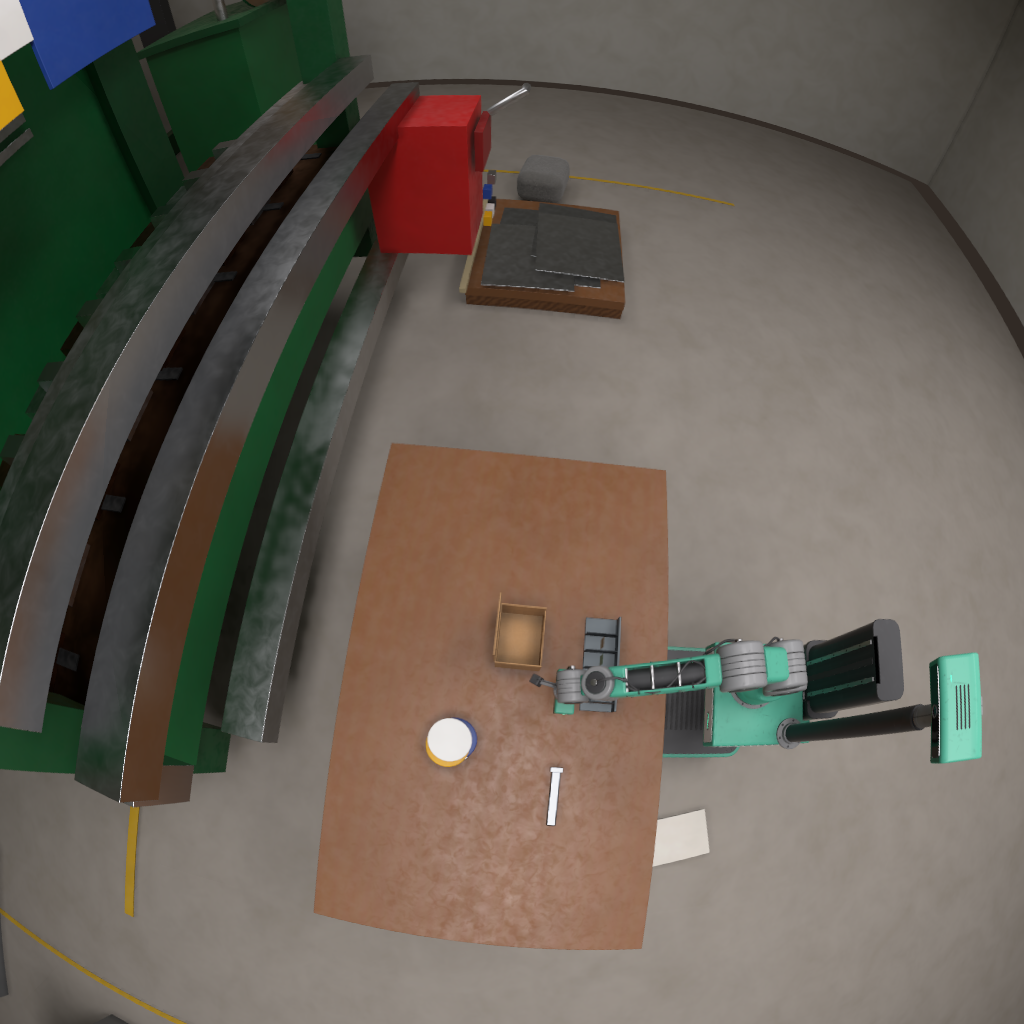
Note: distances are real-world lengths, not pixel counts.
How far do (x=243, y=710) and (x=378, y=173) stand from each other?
2.360 metres

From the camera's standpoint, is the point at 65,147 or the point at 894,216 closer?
the point at 65,147

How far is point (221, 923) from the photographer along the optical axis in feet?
5.418

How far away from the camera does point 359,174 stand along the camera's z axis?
5.147 feet

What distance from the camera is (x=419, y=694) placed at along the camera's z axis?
4.678 feet

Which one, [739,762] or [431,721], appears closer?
[431,721]

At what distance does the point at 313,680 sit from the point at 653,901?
1.854 metres

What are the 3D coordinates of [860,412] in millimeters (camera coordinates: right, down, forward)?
(2354, -672, 2933)

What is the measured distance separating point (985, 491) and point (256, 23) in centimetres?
680.0

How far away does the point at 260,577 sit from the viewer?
69.33 inches

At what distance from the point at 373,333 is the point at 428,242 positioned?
59.5 centimetres

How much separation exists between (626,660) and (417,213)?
222.8 cm

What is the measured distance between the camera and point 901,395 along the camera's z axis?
303.1 cm

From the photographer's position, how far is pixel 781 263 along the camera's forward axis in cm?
355.6

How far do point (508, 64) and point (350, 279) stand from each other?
450.5 cm

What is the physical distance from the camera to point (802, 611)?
7.786 ft

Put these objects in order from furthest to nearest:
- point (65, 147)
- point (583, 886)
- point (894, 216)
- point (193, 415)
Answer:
point (894, 216) → point (65, 147) → point (583, 886) → point (193, 415)

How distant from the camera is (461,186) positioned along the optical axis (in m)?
2.110

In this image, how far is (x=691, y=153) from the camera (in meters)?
4.324

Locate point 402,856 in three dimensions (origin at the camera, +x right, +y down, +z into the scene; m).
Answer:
(-0.308, 0.969, 1.223)

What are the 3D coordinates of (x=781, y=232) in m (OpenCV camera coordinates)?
(2.413, -2.503, 3.770)

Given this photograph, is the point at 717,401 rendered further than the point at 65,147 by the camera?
Yes

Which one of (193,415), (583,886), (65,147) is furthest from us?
(65,147)
